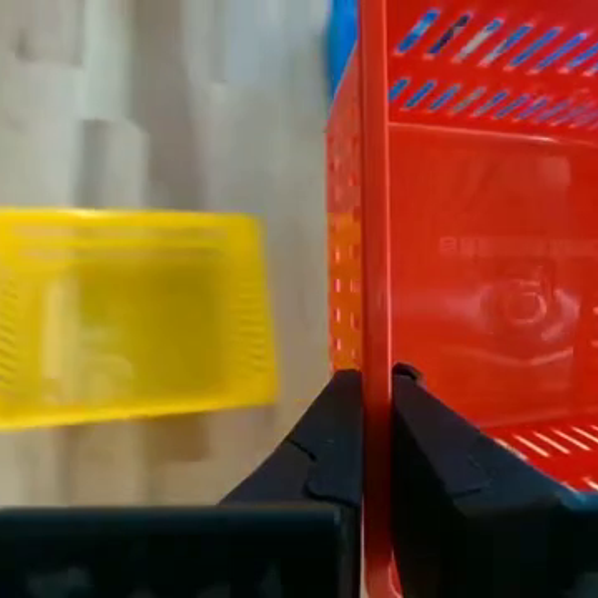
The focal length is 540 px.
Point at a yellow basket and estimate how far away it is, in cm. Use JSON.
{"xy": [125, 329], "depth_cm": 33.9}
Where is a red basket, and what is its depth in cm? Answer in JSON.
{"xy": [582, 205], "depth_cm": 22.6}
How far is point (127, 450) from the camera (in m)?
0.32
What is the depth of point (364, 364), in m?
0.09
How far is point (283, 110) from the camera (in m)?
0.43
